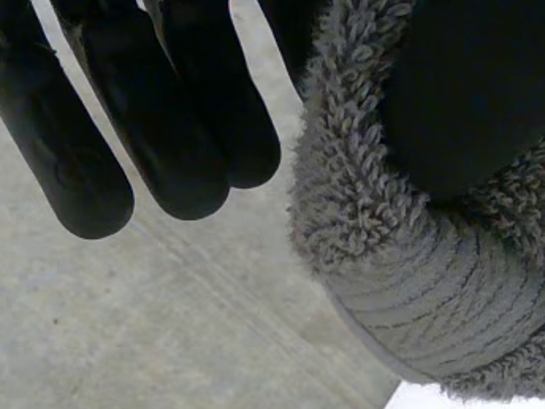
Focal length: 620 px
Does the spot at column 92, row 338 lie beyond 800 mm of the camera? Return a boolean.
false
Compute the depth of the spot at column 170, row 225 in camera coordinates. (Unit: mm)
641
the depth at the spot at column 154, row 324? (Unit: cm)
61.2
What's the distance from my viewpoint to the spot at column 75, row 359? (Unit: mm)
582
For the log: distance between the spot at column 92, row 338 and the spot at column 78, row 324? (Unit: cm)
1.9
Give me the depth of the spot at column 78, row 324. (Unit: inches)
23.2
